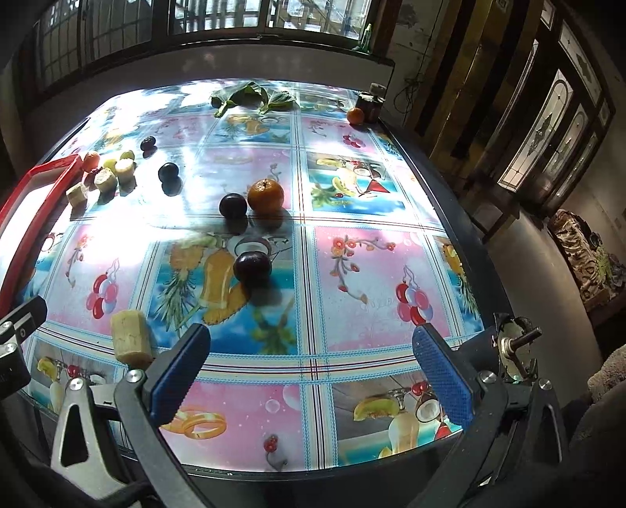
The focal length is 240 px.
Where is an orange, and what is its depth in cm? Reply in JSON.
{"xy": [266, 194], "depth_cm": 22.4}
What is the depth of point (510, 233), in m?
1.158
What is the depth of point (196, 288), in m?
0.184
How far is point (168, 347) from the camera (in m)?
0.150
